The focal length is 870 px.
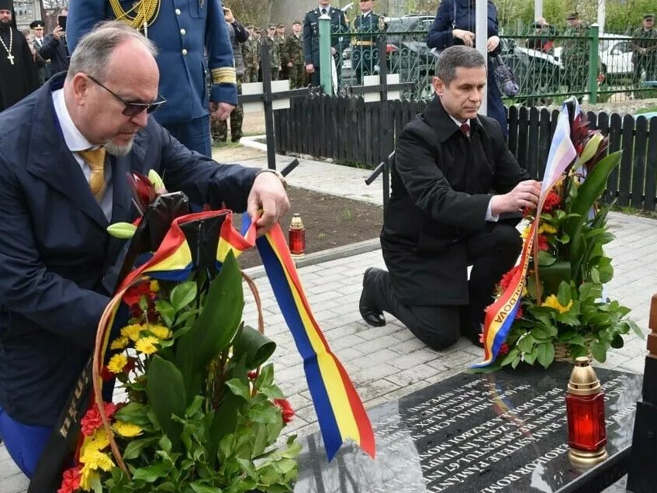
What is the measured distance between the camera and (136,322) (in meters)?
2.46

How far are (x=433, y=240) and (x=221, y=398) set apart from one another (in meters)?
2.08

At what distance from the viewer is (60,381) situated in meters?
2.83

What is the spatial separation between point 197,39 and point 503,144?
172cm

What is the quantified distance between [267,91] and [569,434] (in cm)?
410

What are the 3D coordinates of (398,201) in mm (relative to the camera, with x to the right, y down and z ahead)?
(364, -237, 4582)

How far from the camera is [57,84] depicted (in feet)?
9.56

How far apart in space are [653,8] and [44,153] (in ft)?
93.3

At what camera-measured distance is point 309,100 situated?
1121 cm

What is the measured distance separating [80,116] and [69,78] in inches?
4.7

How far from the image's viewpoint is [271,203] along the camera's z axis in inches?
108

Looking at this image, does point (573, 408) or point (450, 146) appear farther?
point (450, 146)

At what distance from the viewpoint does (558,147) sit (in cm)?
386

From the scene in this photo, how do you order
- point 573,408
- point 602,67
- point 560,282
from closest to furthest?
point 573,408 < point 560,282 < point 602,67

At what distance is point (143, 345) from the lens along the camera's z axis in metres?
2.37

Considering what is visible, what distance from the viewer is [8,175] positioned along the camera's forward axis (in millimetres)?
2627

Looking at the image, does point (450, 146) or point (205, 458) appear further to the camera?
point (450, 146)

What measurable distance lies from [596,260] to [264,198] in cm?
205

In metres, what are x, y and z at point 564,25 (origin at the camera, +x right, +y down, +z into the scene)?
(5.02, -4.70, 18.81)

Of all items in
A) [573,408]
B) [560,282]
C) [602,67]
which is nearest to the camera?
[573,408]

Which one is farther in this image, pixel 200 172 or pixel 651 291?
pixel 651 291

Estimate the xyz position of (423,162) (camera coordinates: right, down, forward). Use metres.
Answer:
(0.47, -0.41, 4.31)

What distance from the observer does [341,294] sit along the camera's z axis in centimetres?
559
